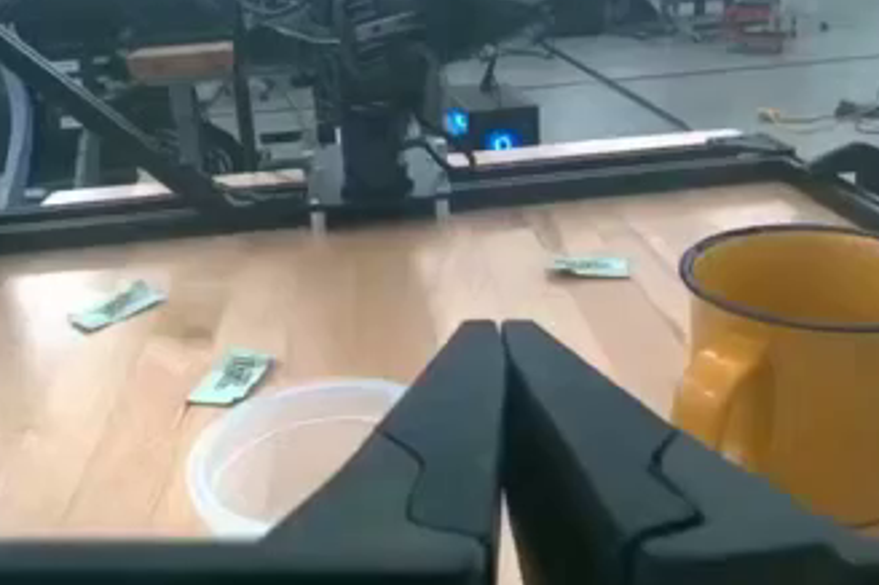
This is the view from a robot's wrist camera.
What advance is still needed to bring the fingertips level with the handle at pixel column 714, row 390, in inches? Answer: ~7.3 in
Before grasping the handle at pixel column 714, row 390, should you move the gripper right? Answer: yes
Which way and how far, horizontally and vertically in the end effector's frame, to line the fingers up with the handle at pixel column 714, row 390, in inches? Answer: 3.8 in to the right, then 4.5 in down
